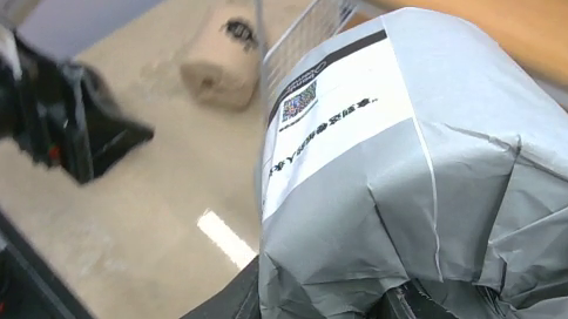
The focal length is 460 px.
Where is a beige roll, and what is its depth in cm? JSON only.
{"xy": [221, 62], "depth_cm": 63.3}
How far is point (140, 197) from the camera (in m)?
0.65
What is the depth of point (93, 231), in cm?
62.0
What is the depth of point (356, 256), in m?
0.10
